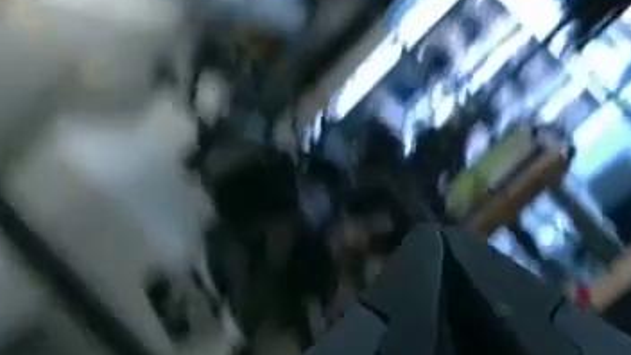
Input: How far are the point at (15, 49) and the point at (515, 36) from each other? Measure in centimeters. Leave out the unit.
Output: 283.8
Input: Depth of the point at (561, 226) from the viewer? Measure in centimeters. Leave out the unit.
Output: 247.4
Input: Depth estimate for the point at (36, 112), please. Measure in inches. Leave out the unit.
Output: 127.8
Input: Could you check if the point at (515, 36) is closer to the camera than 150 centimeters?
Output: Nope.
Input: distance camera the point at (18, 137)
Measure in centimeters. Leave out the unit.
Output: 325.6
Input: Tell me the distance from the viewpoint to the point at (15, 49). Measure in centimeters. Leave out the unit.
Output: 311.8
